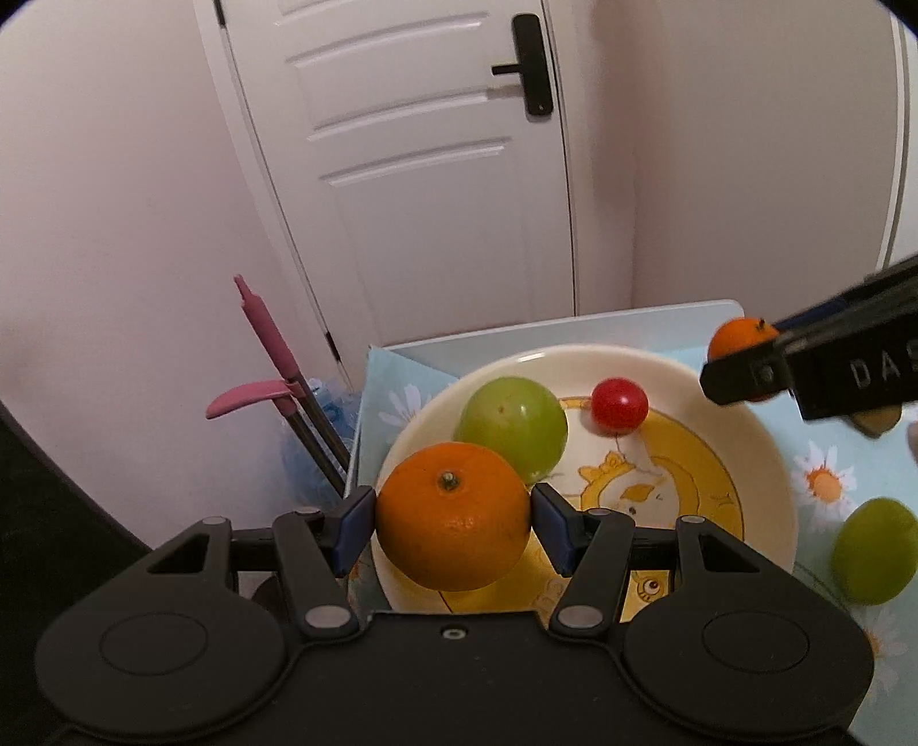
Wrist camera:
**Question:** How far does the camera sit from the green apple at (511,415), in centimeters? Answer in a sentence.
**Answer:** The green apple at (511,415) has a depth from the camera of 19 cm.

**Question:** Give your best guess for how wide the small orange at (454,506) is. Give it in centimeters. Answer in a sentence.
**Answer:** To fit around the small orange at (454,506), the fingers should spread 5 cm.

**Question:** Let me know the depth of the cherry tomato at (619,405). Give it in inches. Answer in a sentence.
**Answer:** From the viewpoint of this photo, the cherry tomato at (619,405) is 9 in away.

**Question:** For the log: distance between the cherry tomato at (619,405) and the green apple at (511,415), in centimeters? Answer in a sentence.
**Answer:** The segment joining the cherry tomato at (619,405) and the green apple at (511,415) has a length of 7 cm.

